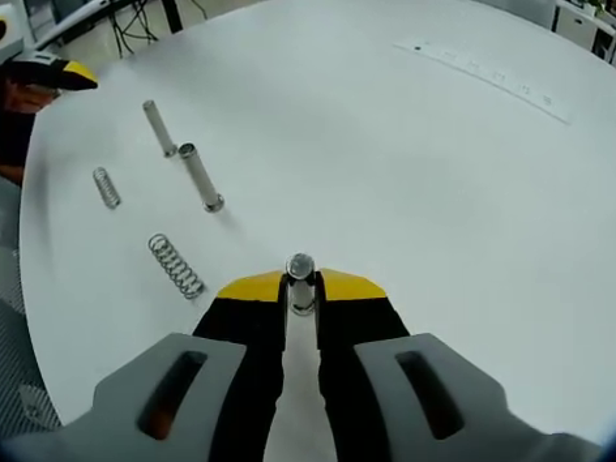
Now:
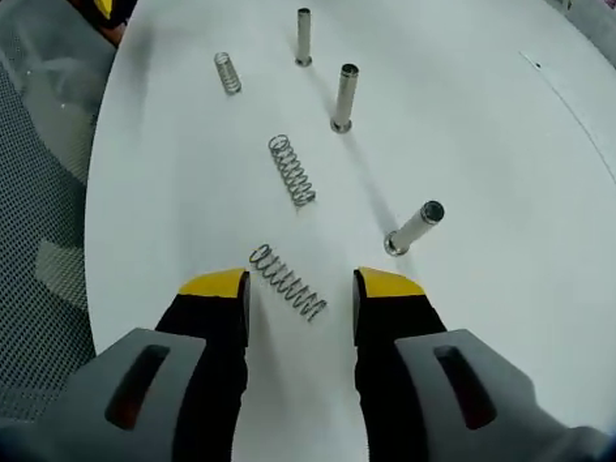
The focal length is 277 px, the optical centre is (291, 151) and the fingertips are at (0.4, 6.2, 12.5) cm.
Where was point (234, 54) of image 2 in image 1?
[110, 166]
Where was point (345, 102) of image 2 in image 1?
[202, 182]
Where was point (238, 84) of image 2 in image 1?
[117, 196]
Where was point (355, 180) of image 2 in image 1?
[239, 253]
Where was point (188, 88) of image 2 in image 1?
[80, 212]
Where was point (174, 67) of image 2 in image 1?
[68, 194]
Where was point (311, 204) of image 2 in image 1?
[203, 293]
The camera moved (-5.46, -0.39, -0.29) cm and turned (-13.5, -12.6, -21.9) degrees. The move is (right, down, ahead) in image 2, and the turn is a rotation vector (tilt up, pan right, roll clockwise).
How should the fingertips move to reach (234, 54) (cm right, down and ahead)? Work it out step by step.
Match in image 1: (110, 166)
Lens distortion: too large to triangulate
Estimated depth ≈ 28.1 cm
Right of the camera ≈ -6.1 cm
Down from the camera ≈ -10.5 cm
Offset = (right, down, depth) - fingertips = (-6.1, -10.5, 28.1) - (0.4, 6.2, 12.5) = (-6.5, -16.7, 15.6) cm
Between the fingers? no
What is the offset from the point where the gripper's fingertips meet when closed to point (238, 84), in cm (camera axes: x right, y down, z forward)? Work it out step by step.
Match in image 1: (117, 196)
Lens distortion: too large to triangulate
Estimated depth ≈ 24.5 cm
Right of the camera ≈ -4.9 cm
Down from the camera ≈ -6.1 cm
Offset = (right, down, depth) - fingertips = (-4.9, -6.1, 24.5) - (0.4, 6.2, 12.5) = (-5.3, -12.3, 12.0) cm
Between the fingers? no
